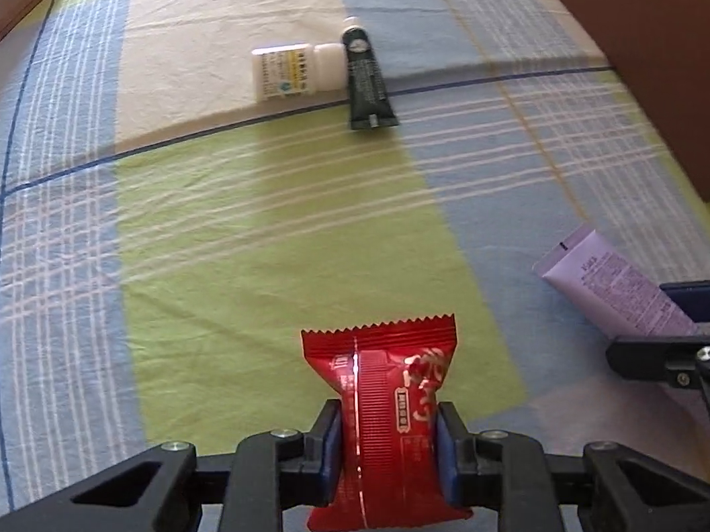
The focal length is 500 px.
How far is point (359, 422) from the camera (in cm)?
14.1
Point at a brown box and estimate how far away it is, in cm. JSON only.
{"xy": [705, 45], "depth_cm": 21.2}
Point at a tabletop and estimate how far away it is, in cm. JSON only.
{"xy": [269, 240], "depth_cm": 21.6}
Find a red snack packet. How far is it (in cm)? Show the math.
Pixel: (386, 421)
Opposite edges: (373, 324), (389, 528)
Span in pixels = sqrt((389 - 373)**2 + (528 - 324)**2) = 205 px
Physical span ~ 6.3 cm
Distance from the camera = focal length * physical span / span in pixels = 500 * 6.3 / 205 = 15.4 cm
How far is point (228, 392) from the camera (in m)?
0.185
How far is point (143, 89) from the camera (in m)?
0.246
